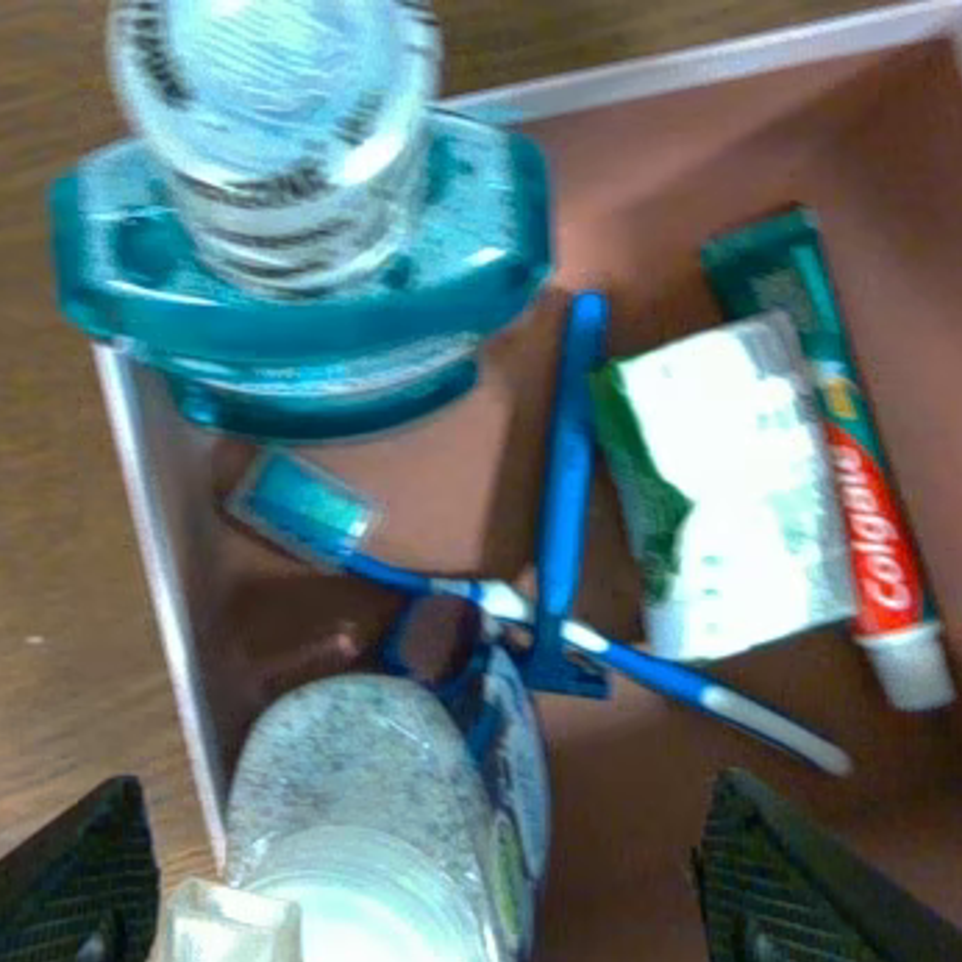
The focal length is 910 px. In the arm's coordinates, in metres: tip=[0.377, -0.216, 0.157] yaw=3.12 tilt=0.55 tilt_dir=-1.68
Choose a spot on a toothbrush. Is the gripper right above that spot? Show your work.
Toothbrush: pixel (554, 677)
Where the gripper would land: (400, 671)
Gap right in the image ≈ 0.043 m
Gap up in the image ≈ -0.001 m
Image right, in the arm's axes = (cos(yaw), sin(yaw)) = (cos(3.12), sin(3.12)) = (-1.000, 0.022)
Image up, in the arm's axes = (-sin(yaw), cos(yaw)) = (-0.022, -1.000)
Move = gap right * image right + gap up * image up = 0.043 * (-1.000, 0.022) + (-0.001) * (-0.022, -1.000) = (-0.043, 0.002) m
Target = tip + move = (0.377, -0.216) + (-0.043, 0.002) = (0.334, -0.214) m
Distance to move = sqrt((-0.043)^2 + 0.002^2) = 0.043 m
Lined up (within 0.02 m)? 0.043 >= 0.02, so no
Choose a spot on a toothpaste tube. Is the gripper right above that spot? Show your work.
Toothpaste tube: pixel (763, 259)
Where the gripper would land: (400, 671)
Gap right in the image ≈ 0.103 m
Gap up in the image ≈ 0.119 m
Image right, in the arm's axes = (cos(yaw), sin(yaw)) = (cos(3.12), sin(3.12)) = (-1.000, 0.022)
Image up, in the arm's axes = (-sin(yaw), cos(yaw)) = (-0.022, -1.000)
Move = gap right * image right + gap up * image up = 0.103 * (-1.000, 0.022) + 0.119 * (-0.022, -1.000) = (-0.106, -0.117) m
Target = tip + move = (0.377, -0.216) + (-0.106, -0.117) = (0.271, -0.333) m
Distance to move = sqrt((-0.106)^2 + (-0.117)^2) = 0.158 m
Lined up (within 0.02 m)? 0.158 >= 0.02, so no
